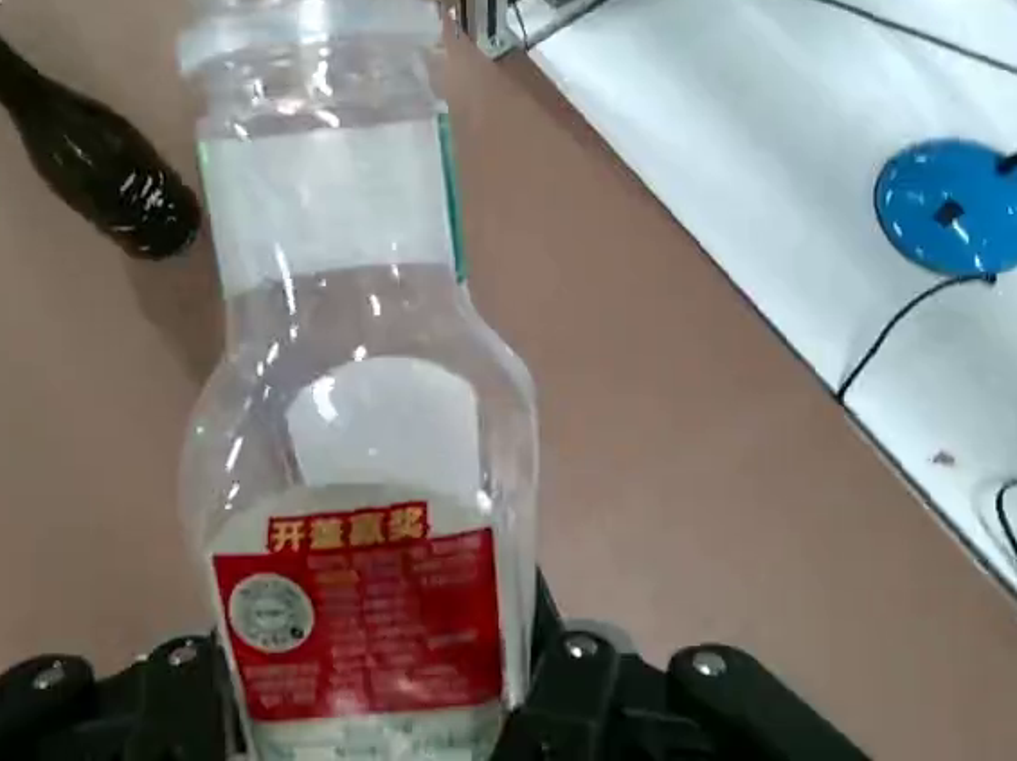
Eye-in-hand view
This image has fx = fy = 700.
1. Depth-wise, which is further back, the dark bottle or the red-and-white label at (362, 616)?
the dark bottle
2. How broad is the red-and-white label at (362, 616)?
approximately 4.0cm
